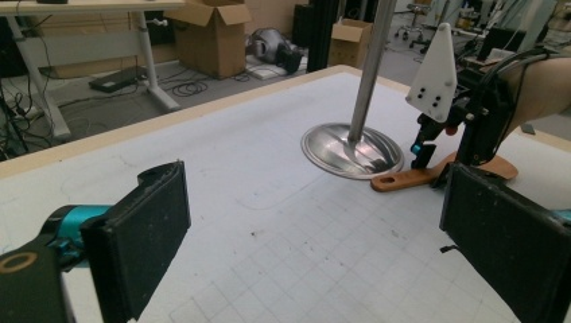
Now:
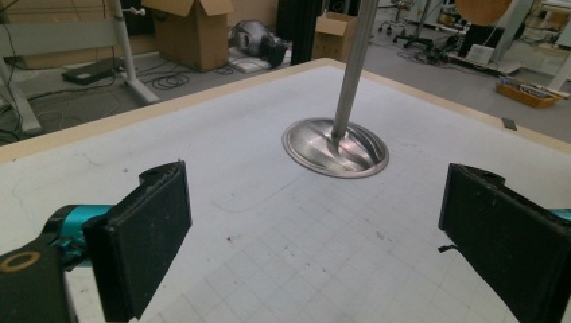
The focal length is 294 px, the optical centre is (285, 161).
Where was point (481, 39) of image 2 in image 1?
[501, 43]
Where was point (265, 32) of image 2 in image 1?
[282, 40]
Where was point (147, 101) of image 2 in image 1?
[168, 108]
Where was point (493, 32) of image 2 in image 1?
[514, 36]
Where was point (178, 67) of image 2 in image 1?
[197, 75]
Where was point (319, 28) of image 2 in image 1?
[335, 35]
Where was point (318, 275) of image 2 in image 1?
[336, 268]
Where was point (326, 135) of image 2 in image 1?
[343, 139]
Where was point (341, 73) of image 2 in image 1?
[357, 79]
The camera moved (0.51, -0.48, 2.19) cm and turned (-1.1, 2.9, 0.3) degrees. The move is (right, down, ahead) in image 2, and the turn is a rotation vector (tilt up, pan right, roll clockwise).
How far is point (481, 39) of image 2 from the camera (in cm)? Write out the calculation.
Same point in image 1: (501, 43)
Lens distortion: small
Without the rotation = (501, 43) rotated by (1.1, -2.9, -0.3) degrees = (480, 40)
Shift in x = 480 - 481 = -1 px, too small to triangulate
Depth by eye ≈ 314.6 cm
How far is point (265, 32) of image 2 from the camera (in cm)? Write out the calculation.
Same point in image 1: (282, 40)
Lens distortion: small
Without the rotation = (282, 40) rotated by (1.1, -2.9, -0.3) degrees = (266, 33)
Shift in x = 266 - 265 = 1 px, too small to triangulate
Depth by eye ≈ 254.4 cm
